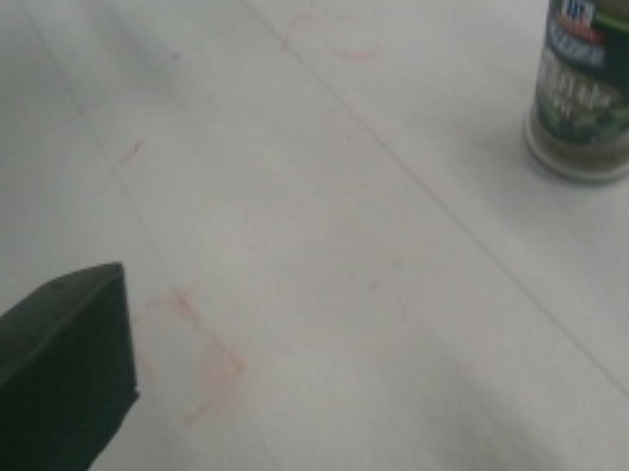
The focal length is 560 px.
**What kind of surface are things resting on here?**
A white surface with reddish smudges

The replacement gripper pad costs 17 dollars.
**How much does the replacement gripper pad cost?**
17 dollars

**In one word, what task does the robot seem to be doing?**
Unclear

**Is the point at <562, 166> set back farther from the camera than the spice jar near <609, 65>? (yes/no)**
yes

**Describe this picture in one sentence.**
A small container with a green label stands on a white surface with faint reddish marks, and a dark gripper finger shows at the lower left.

